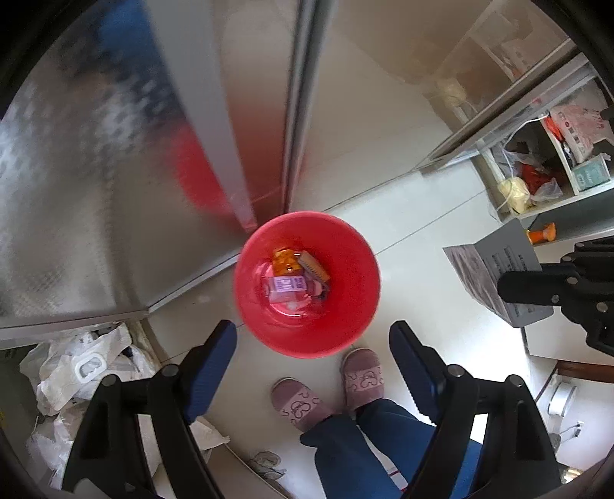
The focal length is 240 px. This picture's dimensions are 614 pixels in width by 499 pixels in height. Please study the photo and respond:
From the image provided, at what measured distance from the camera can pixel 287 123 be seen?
149 millimetres

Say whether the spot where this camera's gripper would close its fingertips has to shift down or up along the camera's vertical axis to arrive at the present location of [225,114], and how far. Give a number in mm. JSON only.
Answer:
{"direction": "up", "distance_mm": 103}

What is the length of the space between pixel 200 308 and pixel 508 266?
1.762 feet

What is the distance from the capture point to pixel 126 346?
0.330m

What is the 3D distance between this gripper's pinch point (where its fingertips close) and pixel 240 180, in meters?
0.113

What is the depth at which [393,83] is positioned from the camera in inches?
5.54

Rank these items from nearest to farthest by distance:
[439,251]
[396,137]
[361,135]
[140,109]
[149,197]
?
[140,109] → [149,197] → [361,135] → [396,137] → [439,251]

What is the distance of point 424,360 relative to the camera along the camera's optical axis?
7.3cm

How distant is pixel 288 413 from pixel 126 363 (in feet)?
1.253

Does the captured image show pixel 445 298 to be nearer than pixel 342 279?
No

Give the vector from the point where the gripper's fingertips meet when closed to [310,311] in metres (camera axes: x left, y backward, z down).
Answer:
(-0.002, -0.382, 0.086)

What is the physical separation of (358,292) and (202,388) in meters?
0.355

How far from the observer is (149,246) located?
197mm

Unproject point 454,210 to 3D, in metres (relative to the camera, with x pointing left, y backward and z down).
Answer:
(-0.471, -0.653, -0.153)

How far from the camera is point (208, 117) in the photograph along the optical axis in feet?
0.290

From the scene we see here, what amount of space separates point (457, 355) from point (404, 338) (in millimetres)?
714

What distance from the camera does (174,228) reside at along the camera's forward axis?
20.1 cm

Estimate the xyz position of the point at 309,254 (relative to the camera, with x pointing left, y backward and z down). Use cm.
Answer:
(0.0, -51.7, -0.7)

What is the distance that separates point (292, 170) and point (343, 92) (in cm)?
10.8

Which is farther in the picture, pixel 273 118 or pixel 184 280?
pixel 184 280

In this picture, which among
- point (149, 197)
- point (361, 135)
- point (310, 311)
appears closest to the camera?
point (149, 197)

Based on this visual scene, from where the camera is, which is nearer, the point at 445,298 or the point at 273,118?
the point at 273,118

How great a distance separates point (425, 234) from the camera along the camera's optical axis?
2.036 ft

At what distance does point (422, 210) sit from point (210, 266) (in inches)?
23.03

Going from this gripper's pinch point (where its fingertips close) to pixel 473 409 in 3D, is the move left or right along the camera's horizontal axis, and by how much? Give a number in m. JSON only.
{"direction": "right", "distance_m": 0.051}

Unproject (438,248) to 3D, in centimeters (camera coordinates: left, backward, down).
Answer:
(-37.9, -62.2, -2.5)

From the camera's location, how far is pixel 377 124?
0.708ft
